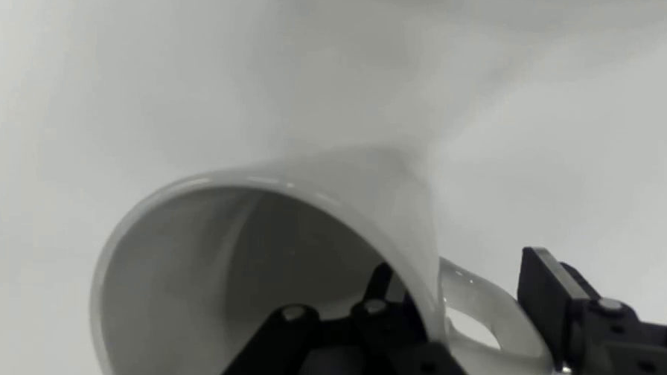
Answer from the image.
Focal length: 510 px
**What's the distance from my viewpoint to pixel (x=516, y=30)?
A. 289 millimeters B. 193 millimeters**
B.

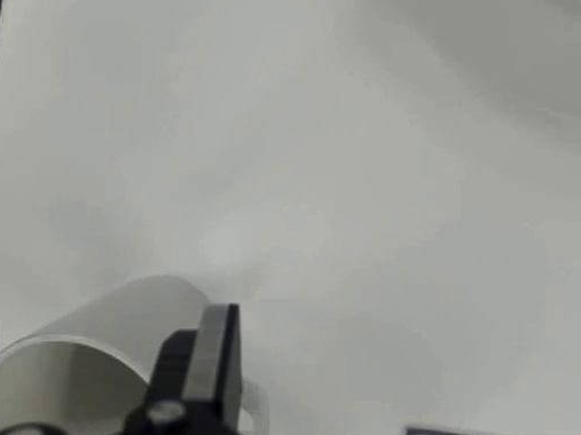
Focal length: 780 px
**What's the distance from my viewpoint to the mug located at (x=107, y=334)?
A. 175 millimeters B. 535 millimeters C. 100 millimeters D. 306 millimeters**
D.

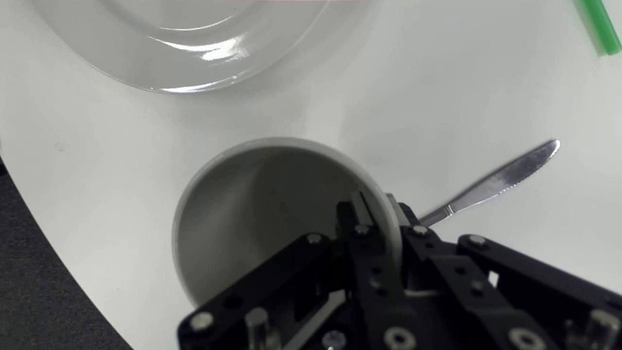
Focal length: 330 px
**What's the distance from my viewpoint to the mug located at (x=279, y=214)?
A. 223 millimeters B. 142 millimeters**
A.

